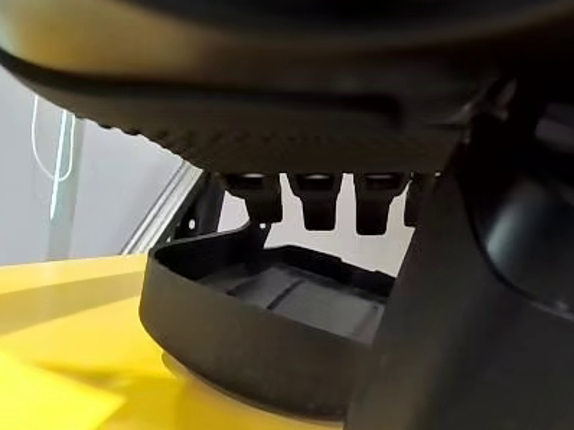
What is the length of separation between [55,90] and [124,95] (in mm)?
12

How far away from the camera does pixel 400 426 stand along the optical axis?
60 mm

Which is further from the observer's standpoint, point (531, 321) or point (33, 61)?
point (33, 61)

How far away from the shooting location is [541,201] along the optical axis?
47 mm

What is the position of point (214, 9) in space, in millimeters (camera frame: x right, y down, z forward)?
(-7, -22, 50)

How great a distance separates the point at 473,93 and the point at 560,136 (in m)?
0.01

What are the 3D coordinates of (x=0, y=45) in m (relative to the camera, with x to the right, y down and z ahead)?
(-0.039, -0.023, 0.069)

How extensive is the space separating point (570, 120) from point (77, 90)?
6.5cm

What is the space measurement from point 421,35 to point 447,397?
0.142ft

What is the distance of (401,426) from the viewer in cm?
6.0

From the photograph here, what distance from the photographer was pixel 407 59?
0.163 feet

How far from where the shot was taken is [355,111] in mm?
58

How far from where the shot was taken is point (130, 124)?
0.08m

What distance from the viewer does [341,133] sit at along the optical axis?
0.212 ft

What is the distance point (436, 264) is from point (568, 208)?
0.060 feet

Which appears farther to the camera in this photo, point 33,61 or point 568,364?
point 33,61

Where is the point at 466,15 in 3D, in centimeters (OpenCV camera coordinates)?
(1.9, -2.1, 4.6)

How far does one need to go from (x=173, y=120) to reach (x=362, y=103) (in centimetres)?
3.0

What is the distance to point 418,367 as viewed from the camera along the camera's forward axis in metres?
0.06

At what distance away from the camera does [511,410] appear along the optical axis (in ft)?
0.16
